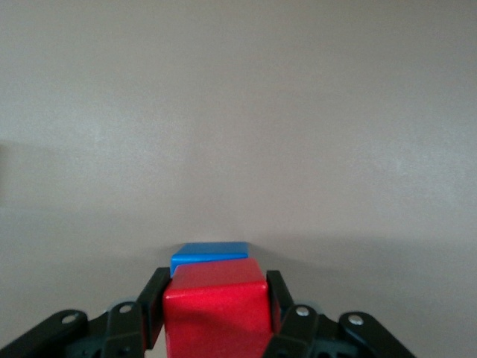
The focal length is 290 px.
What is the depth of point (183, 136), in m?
0.236
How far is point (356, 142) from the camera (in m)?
0.234
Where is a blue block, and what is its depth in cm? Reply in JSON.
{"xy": [194, 253], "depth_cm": 19.4}
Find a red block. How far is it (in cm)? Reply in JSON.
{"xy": [216, 301], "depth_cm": 13.7}
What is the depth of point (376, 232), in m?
0.231
